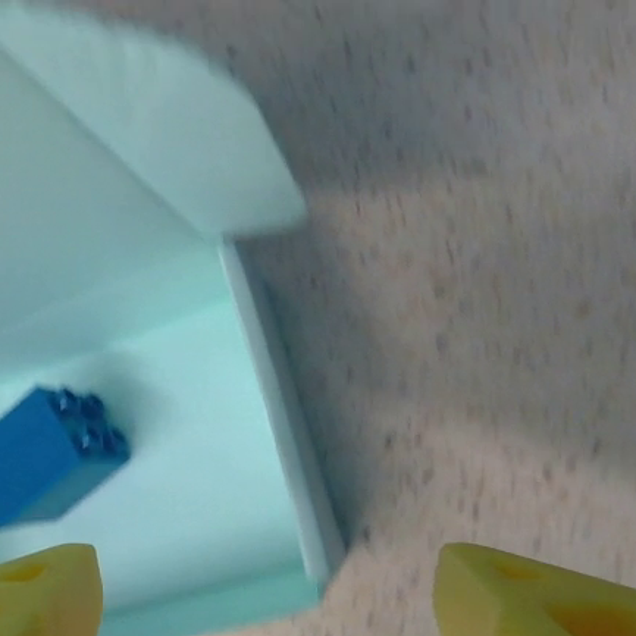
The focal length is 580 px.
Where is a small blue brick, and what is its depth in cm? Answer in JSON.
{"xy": [55, 447], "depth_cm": 18.5}
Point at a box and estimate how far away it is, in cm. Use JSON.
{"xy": [25, 187], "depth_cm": 12.2}
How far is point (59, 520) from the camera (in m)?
0.217
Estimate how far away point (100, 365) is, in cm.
22.3
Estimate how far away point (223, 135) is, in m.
0.110
